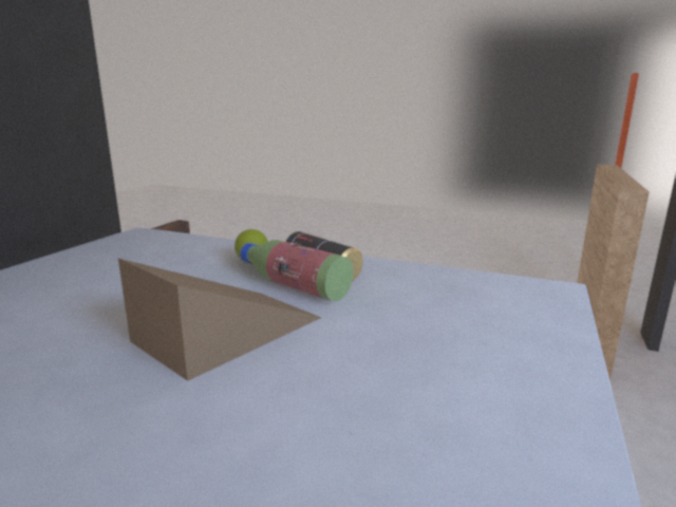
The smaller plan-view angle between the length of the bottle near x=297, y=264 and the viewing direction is 52 deg.
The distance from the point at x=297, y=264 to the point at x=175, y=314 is 9 in.
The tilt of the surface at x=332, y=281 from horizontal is 90 deg.
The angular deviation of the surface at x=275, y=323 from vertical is 0 deg.
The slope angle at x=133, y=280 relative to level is 90 deg.
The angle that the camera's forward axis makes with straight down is 72 deg.
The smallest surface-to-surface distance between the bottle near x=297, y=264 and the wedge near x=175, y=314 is 1 in.
